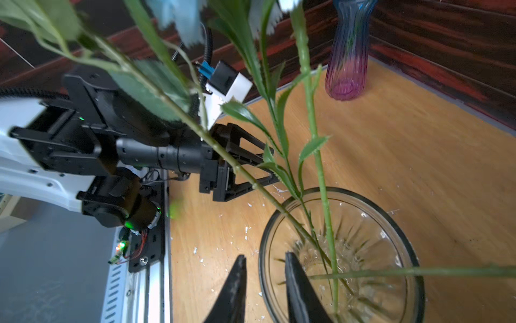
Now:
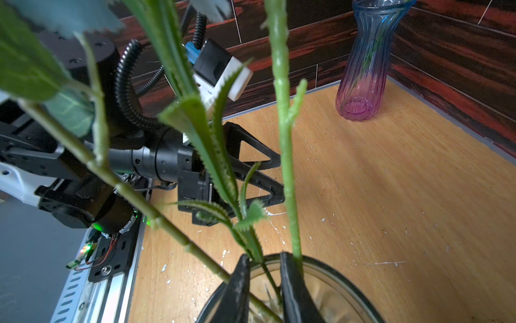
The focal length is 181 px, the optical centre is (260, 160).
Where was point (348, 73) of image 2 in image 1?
[334, 58]
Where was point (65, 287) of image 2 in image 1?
[108, 282]
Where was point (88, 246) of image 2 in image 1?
[122, 244]
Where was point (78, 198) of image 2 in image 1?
[112, 197]
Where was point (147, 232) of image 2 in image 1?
[173, 224]
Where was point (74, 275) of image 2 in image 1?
[113, 271]
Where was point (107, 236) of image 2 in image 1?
[137, 232]
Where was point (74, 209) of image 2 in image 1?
[112, 207]
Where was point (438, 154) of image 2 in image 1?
[418, 119]
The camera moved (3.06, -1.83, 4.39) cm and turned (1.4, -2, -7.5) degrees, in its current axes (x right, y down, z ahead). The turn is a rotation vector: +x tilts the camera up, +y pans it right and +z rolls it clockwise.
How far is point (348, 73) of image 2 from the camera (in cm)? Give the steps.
In image 1: (334, 58)
Lens distortion: small, but non-square pixels can throw off triangulation
Depth by eye ≈ 41.0 cm
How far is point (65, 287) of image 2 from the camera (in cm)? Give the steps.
In image 1: (108, 282)
Lens distortion: small, but non-square pixels can throw off triangulation
Depth by eye ≈ 32.7 cm
